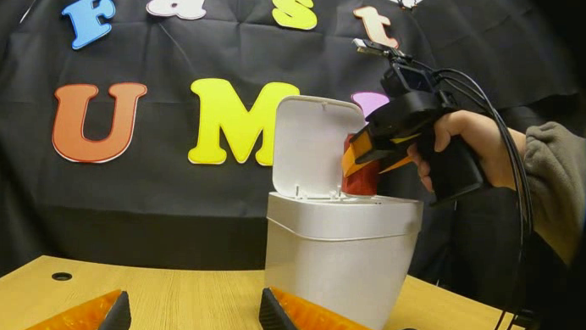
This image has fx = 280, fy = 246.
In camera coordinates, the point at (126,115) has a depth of sixty-three centimetres.
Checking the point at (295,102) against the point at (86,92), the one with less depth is the point at (295,102).
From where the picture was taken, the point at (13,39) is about forty-five centimetres away.
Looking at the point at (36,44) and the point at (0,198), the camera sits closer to the point at (0,198).
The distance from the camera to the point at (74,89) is fifty-seven centimetres.
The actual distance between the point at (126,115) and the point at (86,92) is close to sixteen centimetres.
